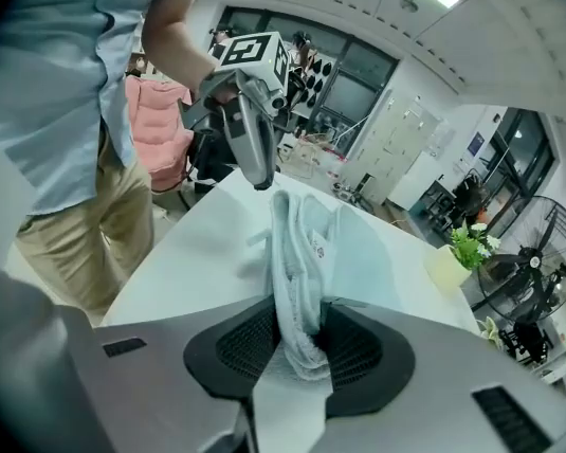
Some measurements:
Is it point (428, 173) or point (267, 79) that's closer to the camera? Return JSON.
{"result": "point (267, 79)"}
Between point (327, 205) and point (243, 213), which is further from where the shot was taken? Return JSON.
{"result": "point (327, 205)"}
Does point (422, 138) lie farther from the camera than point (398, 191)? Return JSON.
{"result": false}
